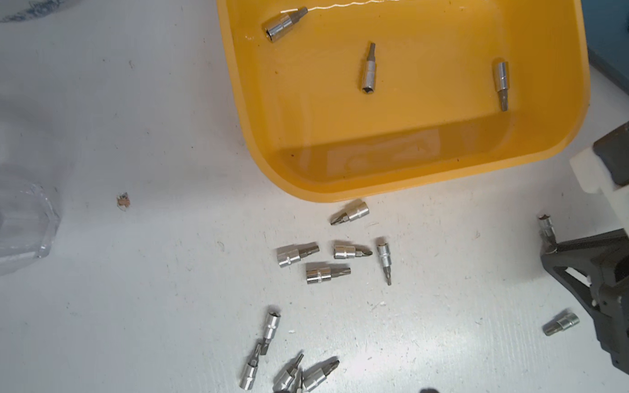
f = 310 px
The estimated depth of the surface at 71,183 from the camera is 0.234 metres.
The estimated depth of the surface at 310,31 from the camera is 0.259 metres.
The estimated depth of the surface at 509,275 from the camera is 0.277 metres.
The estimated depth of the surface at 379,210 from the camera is 0.266 metres.
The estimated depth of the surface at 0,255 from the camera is 0.182 metres.
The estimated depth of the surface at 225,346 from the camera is 0.243 metres.
